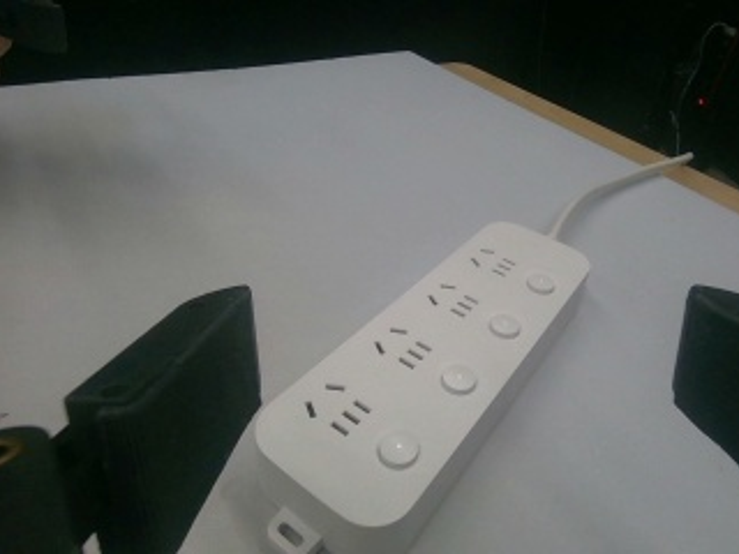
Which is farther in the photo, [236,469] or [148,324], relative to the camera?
[148,324]

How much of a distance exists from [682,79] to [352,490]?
1887mm

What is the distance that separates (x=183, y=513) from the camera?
0.072m

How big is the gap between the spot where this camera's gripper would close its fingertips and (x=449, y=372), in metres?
0.102

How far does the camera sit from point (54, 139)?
42.1 cm

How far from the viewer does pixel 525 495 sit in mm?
200

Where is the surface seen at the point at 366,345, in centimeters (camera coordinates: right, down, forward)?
(-0.1, 3.0, 22.0)

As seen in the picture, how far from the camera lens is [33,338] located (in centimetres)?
25.6

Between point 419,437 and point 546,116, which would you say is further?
point 546,116

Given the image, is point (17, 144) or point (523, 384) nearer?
point (523, 384)

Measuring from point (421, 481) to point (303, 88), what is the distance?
0.480m

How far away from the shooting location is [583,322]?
28.3cm

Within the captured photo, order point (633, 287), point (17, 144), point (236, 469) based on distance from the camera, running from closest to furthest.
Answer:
point (236, 469) < point (633, 287) < point (17, 144)

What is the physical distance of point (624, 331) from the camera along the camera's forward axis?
278 millimetres

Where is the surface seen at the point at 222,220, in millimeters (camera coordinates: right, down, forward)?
(-97, -38, 346)

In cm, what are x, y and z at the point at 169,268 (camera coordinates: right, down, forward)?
(-11.6, -0.5, 30.3)

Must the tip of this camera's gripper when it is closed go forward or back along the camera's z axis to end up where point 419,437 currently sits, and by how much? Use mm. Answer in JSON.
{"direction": "forward", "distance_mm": 72}

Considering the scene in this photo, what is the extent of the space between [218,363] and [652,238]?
0.363m

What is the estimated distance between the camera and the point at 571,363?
0.257m

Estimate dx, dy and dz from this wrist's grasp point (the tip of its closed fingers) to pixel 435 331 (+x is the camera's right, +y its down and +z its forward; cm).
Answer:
(1.2, 1.6, 11.7)

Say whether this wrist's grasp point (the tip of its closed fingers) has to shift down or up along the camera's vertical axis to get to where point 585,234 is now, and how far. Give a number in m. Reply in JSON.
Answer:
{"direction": "up", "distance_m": 0.040}

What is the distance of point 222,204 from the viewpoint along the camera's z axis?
362 mm

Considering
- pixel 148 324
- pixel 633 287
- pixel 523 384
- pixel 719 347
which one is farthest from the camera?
pixel 633 287

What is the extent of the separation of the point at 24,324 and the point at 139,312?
0.171 ft

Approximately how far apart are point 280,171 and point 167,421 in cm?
35.4

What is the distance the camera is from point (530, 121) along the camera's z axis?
1.721ft

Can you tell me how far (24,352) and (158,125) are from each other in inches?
10.54
